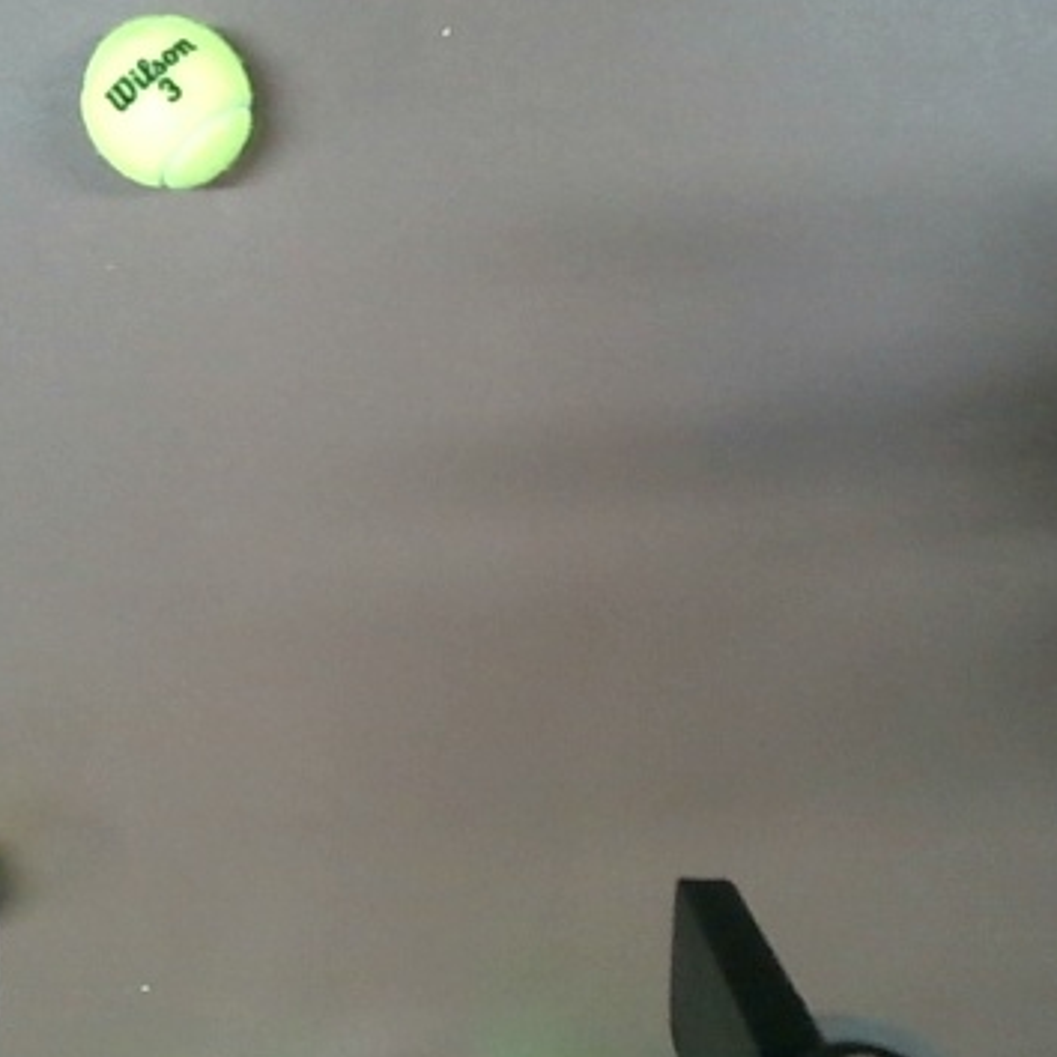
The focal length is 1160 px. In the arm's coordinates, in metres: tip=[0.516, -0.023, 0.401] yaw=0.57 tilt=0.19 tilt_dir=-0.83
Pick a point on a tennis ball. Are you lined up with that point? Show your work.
Tennis ball: pixel (168, 91)
Where the gripper would land: (354, 405)
Offset right in the image ≈ -0.067 m
Offset up in the image ≈ 0.140 m
Image right, in the arm's axes = (cos(yaw), sin(yaw)) = (cos(0.57), sin(0.57)) = (0.842, 0.540)
Image up, in the arm's axes = (-sin(yaw), cos(yaw)) = (-0.540, 0.842)
Move = offset right · image right + offset up · image up = -0.067 · (0.842, 0.540) + 0.140 · (-0.540, 0.842) = (-0.132, 0.082) m
Target = tip + move = (0.516, -0.023) + (-0.132, 0.082) = (0.384, 0.059) m
Distance to move = √((-0.132)² + 0.082²) = 0.155 m
Lined up (within 0.02 m)? 0.155 ≥ 0.02, so no
